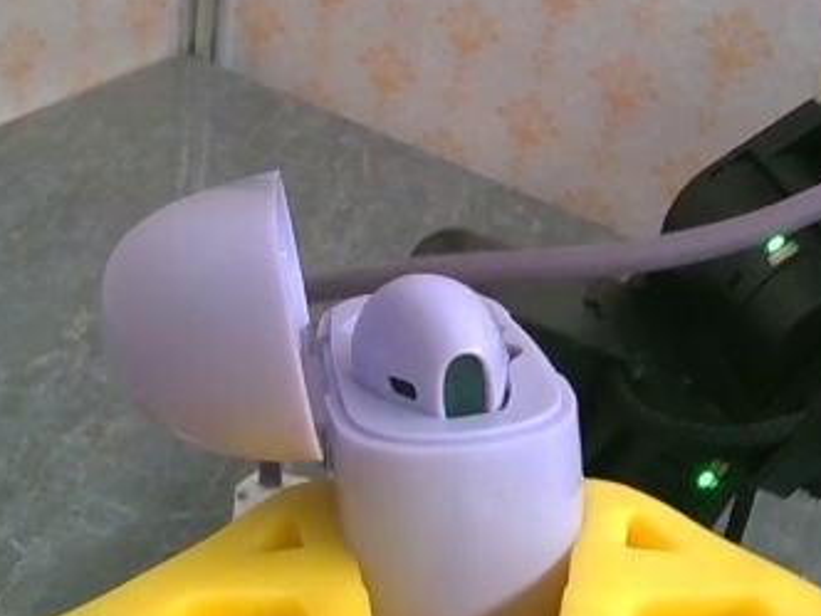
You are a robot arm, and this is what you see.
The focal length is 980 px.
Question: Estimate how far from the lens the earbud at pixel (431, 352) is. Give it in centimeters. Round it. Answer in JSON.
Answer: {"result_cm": 7}

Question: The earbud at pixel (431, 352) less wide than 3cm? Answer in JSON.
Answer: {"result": true}

